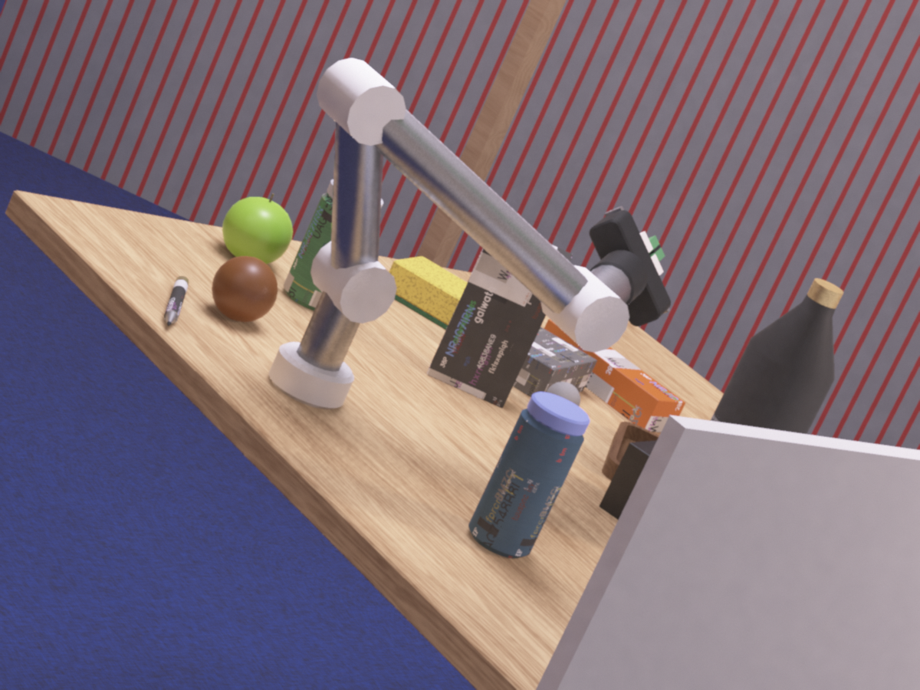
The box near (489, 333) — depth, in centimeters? approximately 275 cm
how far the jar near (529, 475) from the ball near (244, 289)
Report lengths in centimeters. approximately 43 cm
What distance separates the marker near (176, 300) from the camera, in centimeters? approximately 261 cm
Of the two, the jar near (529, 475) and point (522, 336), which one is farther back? point (522, 336)
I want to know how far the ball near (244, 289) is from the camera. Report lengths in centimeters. approximately 264 cm
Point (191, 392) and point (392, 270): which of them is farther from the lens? point (392, 270)
